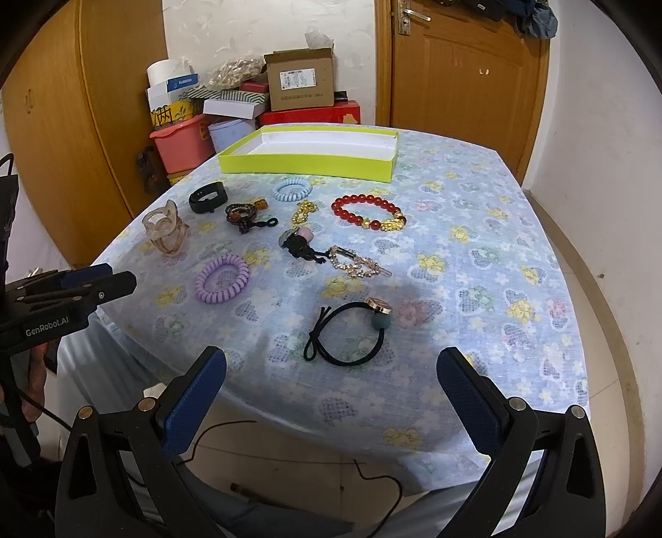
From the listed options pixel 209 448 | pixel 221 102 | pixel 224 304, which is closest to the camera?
pixel 224 304

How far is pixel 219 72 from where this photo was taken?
623 millimetres

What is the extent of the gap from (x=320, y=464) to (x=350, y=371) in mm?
505

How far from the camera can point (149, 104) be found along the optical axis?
632 mm

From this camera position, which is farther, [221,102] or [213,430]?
[221,102]

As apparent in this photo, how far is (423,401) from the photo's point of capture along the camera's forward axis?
13.7 cm

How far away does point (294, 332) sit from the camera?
6.96 inches

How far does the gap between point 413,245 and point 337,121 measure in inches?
33.39

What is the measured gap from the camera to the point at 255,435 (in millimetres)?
536

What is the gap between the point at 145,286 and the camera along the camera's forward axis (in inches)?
8.34

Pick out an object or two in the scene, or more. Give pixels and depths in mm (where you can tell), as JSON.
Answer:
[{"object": "black hair tie", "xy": [348, 333]}, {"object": "red bead bracelet", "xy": [368, 213]}, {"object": "empty lime-green tray", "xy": [306, 166], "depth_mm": 332}, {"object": "rhinestone clip", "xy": [358, 265], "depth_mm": 219}, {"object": "purple coil tie", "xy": [224, 279]}]

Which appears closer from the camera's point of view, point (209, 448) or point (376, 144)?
point (376, 144)

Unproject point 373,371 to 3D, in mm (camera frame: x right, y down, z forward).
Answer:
(28, 60, 155)

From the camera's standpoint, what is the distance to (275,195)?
30.0 cm

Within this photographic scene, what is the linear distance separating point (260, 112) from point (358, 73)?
0.452m

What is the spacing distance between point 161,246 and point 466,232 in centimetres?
32.7

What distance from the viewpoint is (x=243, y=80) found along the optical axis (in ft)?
2.200

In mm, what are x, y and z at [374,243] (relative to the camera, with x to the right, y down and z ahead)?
(42, -32, 237)
